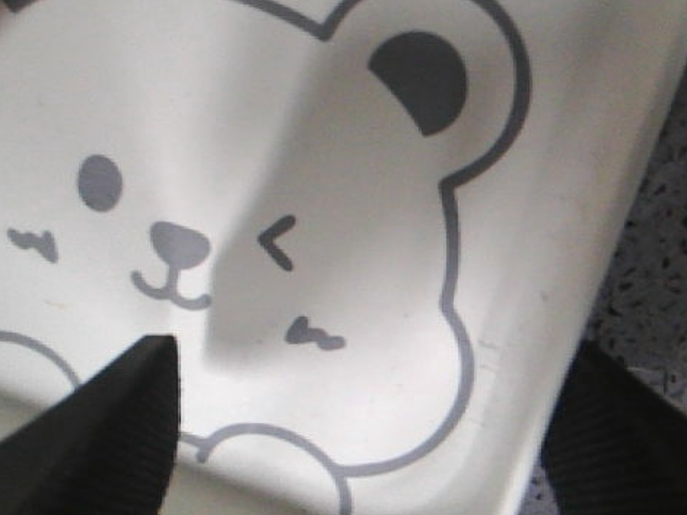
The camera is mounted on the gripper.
The tray at (638, 73) — how much sideways and how much up or down to line up? In cm, please. No need to be exact.
Answer: I'd say 4 cm to the right and 5 cm up.
